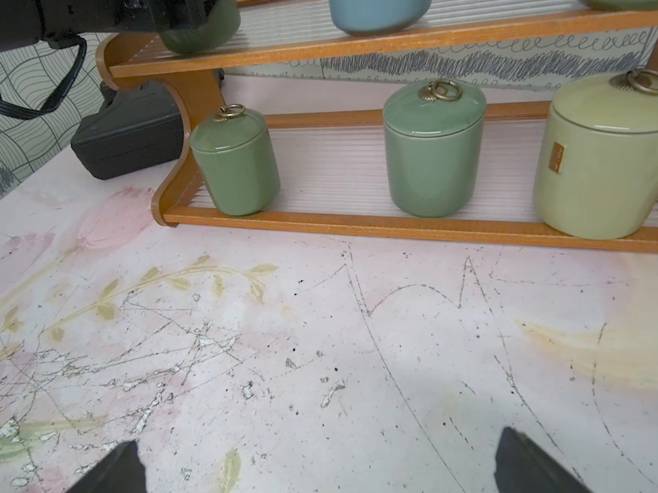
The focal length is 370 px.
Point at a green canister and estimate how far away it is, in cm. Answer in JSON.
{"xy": [434, 112], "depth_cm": 27.9}
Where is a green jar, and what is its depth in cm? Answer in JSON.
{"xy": [620, 121], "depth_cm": 22.7}
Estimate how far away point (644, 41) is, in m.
0.403
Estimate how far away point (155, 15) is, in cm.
24.7
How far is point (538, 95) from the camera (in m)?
0.446
